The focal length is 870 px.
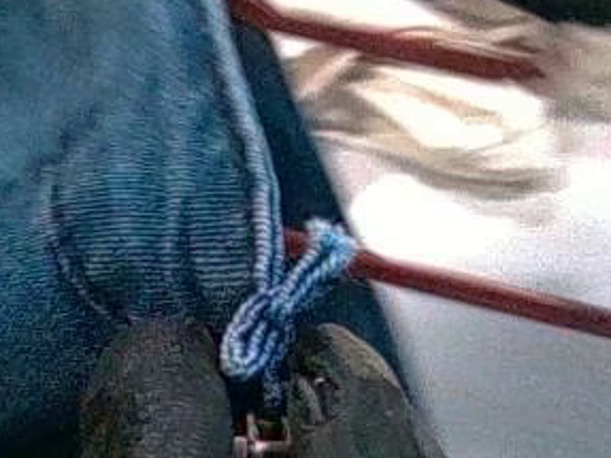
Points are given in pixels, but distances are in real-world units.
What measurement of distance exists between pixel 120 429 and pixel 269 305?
0.077ft

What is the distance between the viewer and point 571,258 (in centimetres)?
33.3

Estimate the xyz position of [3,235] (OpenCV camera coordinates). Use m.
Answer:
(-0.041, 0.001, 0.115)

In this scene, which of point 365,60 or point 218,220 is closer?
point 218,220

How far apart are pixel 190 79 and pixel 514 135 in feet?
0.87

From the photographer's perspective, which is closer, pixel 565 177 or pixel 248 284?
pixel 248 284

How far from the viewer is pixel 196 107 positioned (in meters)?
0.11

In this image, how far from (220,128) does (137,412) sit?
0.04m

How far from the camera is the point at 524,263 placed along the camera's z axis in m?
0.34

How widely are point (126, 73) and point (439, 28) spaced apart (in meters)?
0.28

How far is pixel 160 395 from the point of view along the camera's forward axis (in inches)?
2.86

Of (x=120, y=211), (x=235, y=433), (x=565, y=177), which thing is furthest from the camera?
(x=565, y=177)

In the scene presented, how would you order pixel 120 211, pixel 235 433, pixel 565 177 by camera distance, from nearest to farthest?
1. pixel 235 433
2. pixel 120 211
3. pixel 565 177

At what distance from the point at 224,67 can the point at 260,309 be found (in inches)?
1.36

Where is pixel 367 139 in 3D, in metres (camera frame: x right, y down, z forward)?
(0.026, -0.038, 0.391)

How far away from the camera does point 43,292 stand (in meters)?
0.11

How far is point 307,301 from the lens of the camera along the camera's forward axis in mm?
89

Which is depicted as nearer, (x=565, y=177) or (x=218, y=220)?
(x=218, y=220)

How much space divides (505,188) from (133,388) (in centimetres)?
30.3

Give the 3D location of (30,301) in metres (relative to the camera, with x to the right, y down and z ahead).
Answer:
(-0.037, 0.010, 0.116)

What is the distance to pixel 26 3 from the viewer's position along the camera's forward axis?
160 mm

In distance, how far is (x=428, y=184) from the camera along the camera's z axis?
0.37m

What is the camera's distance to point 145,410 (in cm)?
7.0
